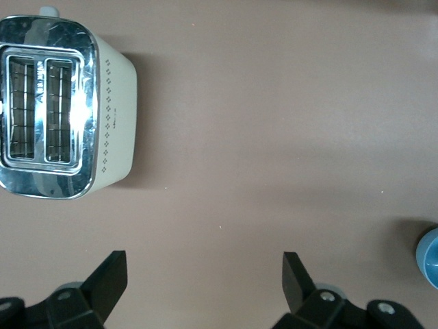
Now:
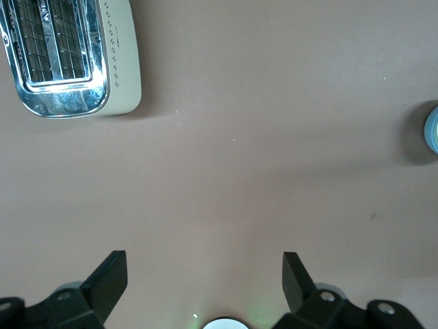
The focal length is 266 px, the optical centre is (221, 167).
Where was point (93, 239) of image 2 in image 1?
hidden
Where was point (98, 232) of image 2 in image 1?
hidden
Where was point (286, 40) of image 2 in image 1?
[289, 138]
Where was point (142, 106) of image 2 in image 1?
[131, 177]
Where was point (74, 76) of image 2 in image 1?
[60, 157]
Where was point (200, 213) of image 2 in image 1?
[172, 295]
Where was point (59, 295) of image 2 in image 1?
on the gripper
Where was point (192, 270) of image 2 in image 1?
out of view
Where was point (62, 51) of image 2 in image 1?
[51, 128]
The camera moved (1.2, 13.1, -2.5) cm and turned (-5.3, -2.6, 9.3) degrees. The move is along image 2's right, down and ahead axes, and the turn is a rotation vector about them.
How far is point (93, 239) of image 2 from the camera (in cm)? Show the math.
In image 1: hidden, so can't triangulate
Depth by eye ≈ 66.8 cm
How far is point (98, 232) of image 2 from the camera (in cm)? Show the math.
In image 1: hidden, so can't triangulate
Depth by eye ≈ 66.2 cm
